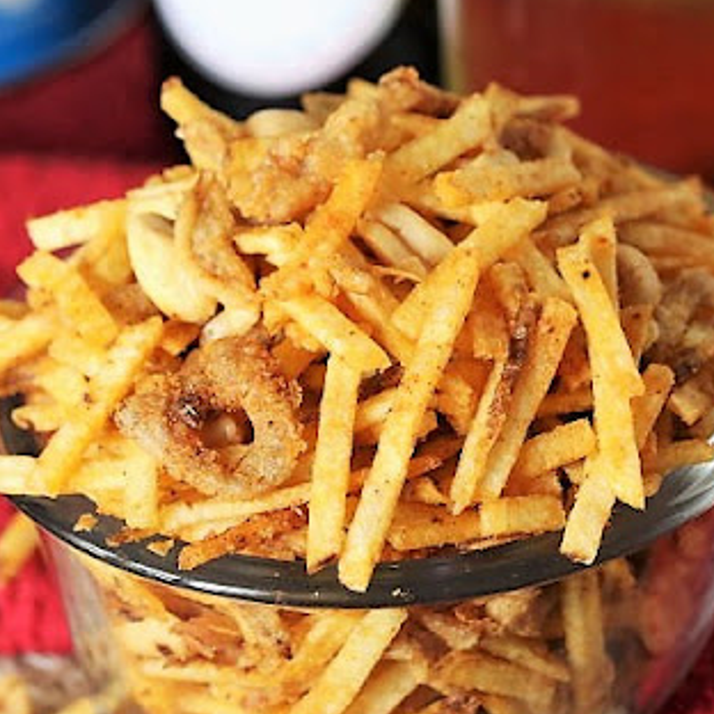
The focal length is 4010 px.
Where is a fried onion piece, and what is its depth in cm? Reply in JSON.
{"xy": [211, 397], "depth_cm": 50.9}
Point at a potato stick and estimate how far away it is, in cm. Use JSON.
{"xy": [408, 417], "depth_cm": 49.9}
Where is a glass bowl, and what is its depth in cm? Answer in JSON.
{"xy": [413, 637], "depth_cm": 52.0}
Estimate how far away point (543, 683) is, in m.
0.534
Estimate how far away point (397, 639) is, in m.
0.519
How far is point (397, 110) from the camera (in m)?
0.542
